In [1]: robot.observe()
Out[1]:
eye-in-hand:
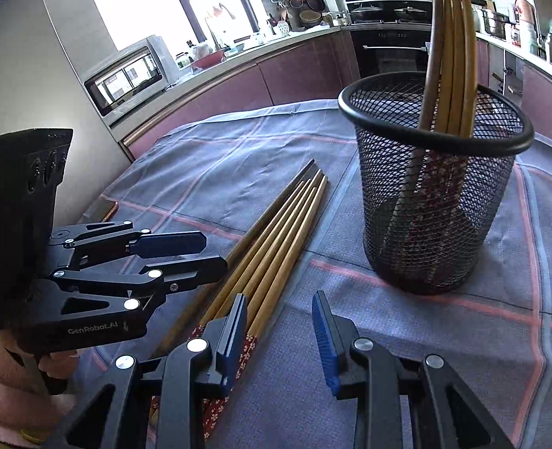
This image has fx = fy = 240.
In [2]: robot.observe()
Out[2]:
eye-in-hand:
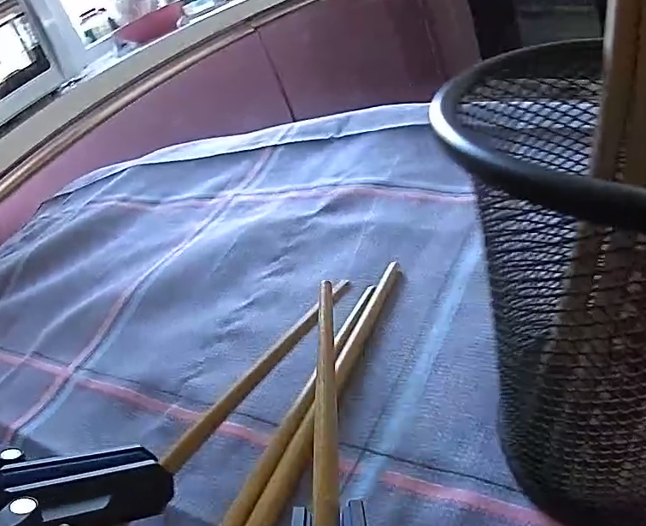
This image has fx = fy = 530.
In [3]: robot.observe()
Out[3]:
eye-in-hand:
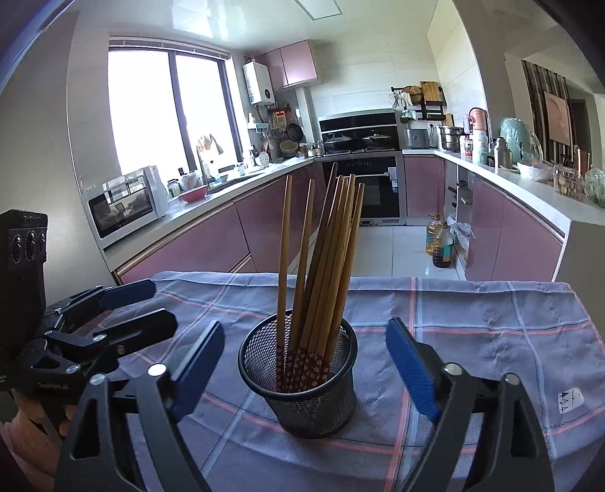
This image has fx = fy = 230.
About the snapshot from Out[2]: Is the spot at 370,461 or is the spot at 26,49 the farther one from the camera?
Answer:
the spot at 26,49
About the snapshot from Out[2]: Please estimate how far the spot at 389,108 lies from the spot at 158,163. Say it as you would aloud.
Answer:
one hundred ninety-seven millimetres
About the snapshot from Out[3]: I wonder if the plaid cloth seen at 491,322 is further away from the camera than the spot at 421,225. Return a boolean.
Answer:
false
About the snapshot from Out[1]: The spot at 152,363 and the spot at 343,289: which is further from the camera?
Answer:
the spot at 343,289
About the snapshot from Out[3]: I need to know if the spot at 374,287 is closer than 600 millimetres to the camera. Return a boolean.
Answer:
true
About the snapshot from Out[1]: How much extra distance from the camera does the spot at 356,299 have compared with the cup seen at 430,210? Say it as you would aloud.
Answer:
forty-seven millimetres
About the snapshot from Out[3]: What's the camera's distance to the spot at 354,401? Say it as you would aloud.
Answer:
one hundred ninety millimetres
